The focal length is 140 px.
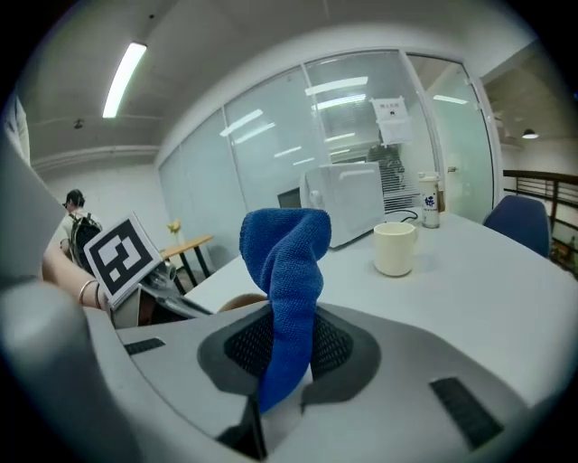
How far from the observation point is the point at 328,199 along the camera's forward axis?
0.361 m

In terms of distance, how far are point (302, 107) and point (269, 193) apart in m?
0.953

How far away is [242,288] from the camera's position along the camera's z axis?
1.086 feet

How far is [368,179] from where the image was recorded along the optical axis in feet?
1.355

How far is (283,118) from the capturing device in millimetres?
1138

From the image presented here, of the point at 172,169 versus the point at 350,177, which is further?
the point at 172,169

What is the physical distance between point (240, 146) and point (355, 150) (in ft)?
4.046

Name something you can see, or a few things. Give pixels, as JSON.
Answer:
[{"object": "cloth", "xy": [285, 261]}, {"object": "bowl", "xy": [237, 304]}]

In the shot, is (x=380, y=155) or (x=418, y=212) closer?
(x=418, y=212)

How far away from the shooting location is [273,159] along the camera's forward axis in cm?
132.2

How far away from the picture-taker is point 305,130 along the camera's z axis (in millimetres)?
1127

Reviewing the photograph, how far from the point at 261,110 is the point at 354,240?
1.610 meters

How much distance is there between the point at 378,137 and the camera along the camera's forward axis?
953 millimetres

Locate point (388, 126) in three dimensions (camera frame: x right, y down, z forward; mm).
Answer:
(834, -923, 857)

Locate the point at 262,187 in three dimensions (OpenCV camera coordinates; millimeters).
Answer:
(-333, -503, 1463)

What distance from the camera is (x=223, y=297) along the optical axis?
30.4 cm

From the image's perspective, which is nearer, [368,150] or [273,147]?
[368,150]

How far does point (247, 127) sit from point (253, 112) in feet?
0.606
